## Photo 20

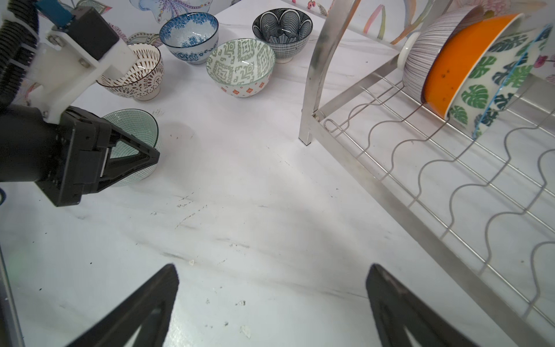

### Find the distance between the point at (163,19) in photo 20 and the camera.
489 mm

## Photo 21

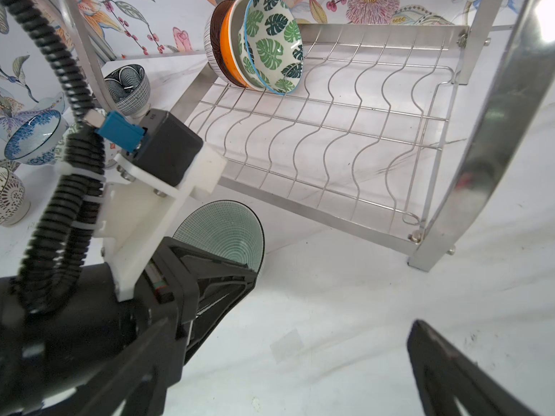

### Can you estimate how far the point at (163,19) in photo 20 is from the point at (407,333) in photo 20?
662 mm

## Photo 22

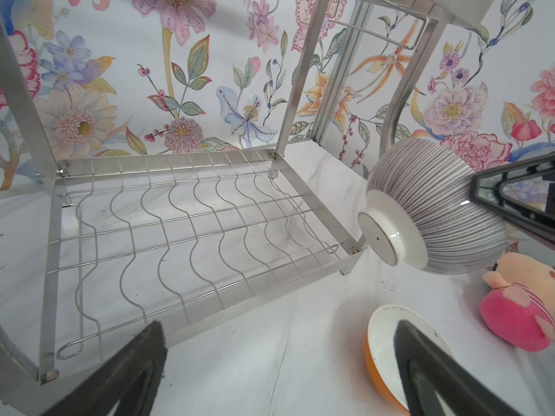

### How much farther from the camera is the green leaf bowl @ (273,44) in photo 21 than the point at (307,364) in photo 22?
89 mm

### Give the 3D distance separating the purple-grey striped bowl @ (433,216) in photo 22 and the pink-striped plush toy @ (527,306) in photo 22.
371 mm

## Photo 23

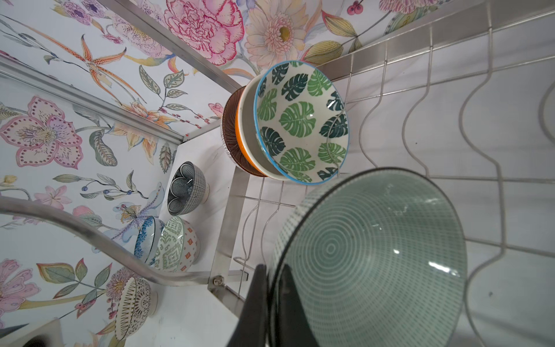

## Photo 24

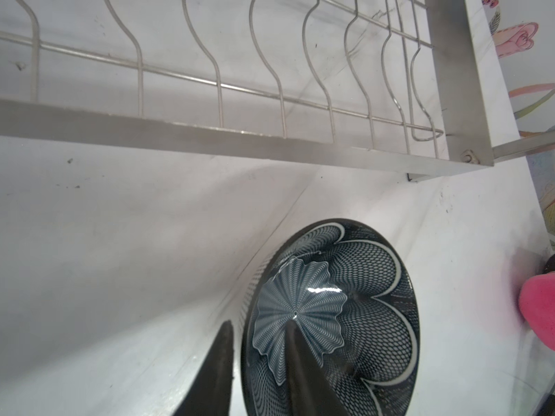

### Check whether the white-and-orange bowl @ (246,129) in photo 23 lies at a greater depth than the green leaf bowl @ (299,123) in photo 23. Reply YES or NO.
NO

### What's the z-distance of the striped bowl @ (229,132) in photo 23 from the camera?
229 mm

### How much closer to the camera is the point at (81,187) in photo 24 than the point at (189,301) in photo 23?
264 mm

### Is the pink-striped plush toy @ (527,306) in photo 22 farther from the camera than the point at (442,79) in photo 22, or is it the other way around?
the point at (442,79) in photo 22

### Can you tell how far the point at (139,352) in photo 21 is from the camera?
80 mm

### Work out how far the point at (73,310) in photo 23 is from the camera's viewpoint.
501 mm

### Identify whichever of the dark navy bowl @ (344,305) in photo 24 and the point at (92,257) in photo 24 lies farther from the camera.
the dark navy bowl @ (344,305) in photo 24

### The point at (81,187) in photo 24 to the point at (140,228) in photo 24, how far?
37 mm

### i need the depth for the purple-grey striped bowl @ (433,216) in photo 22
156 mm

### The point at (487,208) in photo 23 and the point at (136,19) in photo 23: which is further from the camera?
the point at (136,19) in photo 23

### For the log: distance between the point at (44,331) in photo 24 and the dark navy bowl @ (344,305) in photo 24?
174 mm

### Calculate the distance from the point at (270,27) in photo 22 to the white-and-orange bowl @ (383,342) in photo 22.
612 mm

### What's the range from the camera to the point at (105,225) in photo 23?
565 mm

